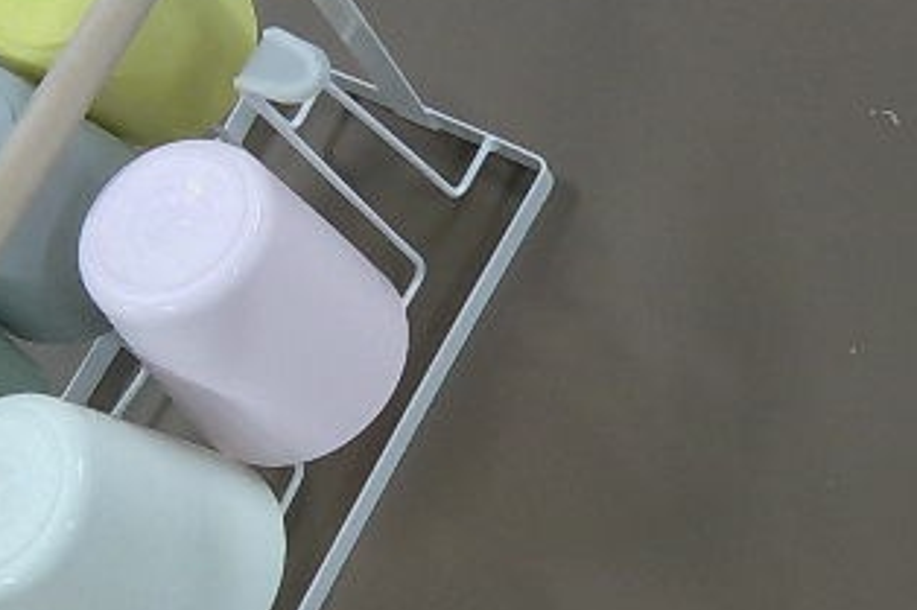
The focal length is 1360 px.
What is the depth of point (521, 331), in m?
0.506
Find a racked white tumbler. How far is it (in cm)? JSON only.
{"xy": [273, 331], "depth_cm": 37.2}
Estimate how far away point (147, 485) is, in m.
0.360
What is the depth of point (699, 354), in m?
0.490
